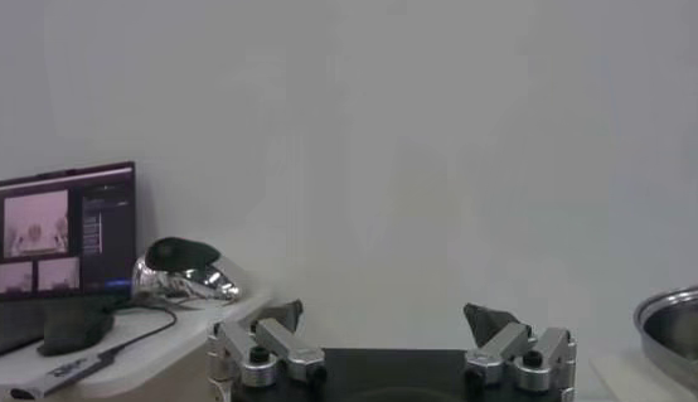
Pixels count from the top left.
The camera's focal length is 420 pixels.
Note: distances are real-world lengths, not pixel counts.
d(the spot at (552, 109), the spot at (324, 332)) = 51.3 cm
3D dist the spot at (549, 154) to the spot at (159, 76) = 69.1 cm
the spot at (324, 332) distance from viewpoint = 71.3 cm
